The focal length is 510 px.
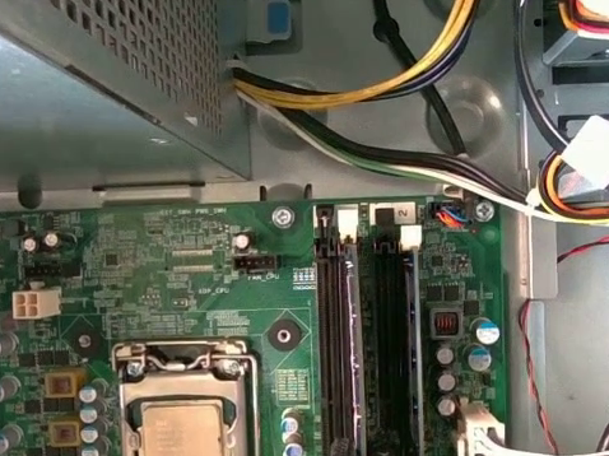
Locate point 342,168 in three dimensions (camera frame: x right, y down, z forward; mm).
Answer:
(15, -23, 195)

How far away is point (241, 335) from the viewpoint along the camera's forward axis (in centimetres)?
18.7

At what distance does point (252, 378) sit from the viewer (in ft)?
0.603

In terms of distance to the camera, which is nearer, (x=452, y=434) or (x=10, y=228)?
(x=452, y=434)

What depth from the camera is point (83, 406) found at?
0.188 metres

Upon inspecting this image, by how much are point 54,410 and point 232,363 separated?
0.071 m

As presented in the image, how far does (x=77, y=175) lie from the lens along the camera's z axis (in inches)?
6.83

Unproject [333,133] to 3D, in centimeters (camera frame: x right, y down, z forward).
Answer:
(1.0, -3.3, 17.9)

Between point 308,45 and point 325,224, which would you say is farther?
point 308,45

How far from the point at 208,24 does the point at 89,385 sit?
5.31 inches

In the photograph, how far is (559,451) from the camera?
189 mm

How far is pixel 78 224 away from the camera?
0.642ft

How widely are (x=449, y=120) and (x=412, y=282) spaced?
0.068 meters

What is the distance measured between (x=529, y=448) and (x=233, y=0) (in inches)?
7.78

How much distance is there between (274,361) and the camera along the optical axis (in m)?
0.185

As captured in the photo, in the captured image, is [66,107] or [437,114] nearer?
[66,107]

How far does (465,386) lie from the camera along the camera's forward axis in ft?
0.560

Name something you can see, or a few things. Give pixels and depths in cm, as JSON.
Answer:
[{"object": "processor", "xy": [182, 445], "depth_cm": 18.2}]
